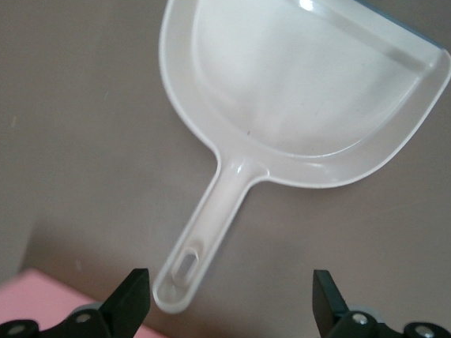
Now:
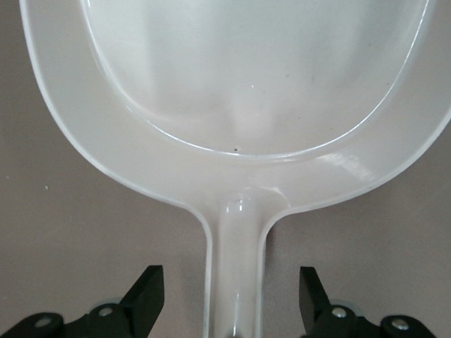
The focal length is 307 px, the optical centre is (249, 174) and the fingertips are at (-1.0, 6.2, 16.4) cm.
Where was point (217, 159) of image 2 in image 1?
[236, 134]
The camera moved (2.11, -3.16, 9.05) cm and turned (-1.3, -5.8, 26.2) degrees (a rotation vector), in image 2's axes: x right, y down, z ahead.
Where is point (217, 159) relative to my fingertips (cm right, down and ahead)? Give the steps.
In image 1: (236, 134)
Lens distortion: small
Corrected for the turn = (236, 134) rotated by (1.3, 5.8, -26.2) degrees = (248, 130)
Shift in x = 248 − 217 = 31 px
Pixels from centre = 248 − 249 = -1 px
Depth = (focal length × move right − pixels from centre × move ahead) / shift = (307 × 2.11 − (-1) × 9.05) / 31 = (647.77 − (-9.05)) / 31 = 656.82 / 31 = 21.2 cm
Right of the camera = (x − centre x) × depth / focal length = (217 − 249) × 21.2 / 307 = -2.2 cm
Down from the camera = (y − centre y) × depth / focal length = (159 − 174) × 21.2 / 307 = -1.0 cm
From the fingertips = (right, down, depth) − fingertips = (-2.2, -1.0, 21.2) − (-1.0, 6.2, 16.4) = (-1.2, -7.2, 4.8) cm
Between the fingers? no
